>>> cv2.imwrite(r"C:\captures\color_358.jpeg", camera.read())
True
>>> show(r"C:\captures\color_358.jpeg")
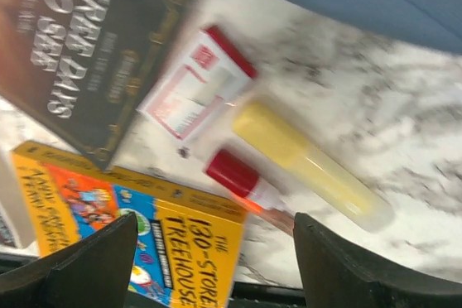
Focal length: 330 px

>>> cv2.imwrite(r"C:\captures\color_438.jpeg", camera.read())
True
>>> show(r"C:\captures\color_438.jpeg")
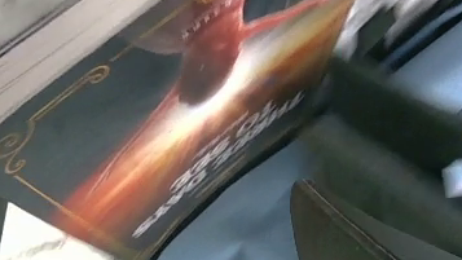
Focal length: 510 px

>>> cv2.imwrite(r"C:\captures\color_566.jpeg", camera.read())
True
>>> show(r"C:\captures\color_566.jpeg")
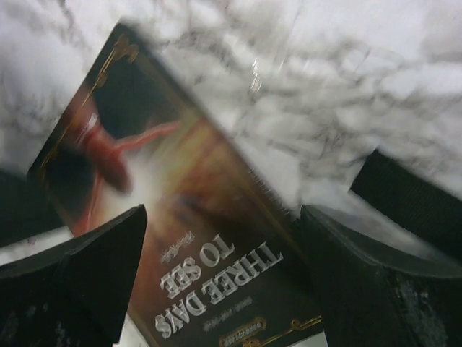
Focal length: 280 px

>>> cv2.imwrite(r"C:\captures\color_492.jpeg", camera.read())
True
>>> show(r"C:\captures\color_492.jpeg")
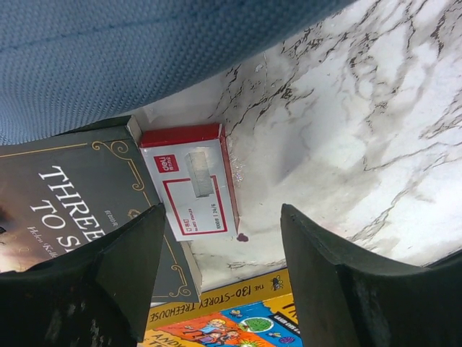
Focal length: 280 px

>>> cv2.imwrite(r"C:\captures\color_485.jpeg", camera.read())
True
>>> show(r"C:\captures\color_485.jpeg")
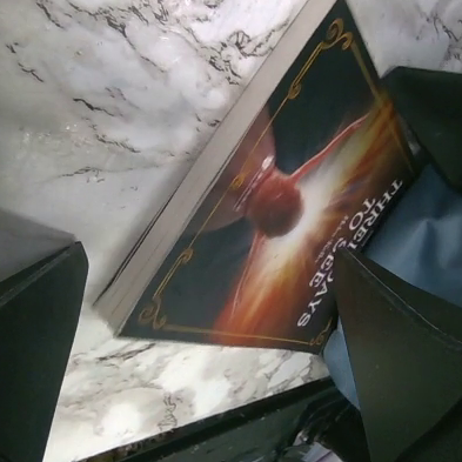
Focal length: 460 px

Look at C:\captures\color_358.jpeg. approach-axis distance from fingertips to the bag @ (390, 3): 7.5 centimetres
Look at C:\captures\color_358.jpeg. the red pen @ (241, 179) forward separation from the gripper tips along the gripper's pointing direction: 5.5 centimetres
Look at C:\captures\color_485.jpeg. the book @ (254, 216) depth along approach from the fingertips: 3.8 centimetres
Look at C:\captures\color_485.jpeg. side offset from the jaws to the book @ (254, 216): 1.8 centimetres to the right
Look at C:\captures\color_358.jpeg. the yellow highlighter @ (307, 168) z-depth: 19.3 centimetres
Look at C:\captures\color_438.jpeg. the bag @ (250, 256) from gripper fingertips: 20.3 centimetres
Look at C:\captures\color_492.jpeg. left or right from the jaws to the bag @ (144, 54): left
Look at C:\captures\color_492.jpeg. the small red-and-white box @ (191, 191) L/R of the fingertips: left
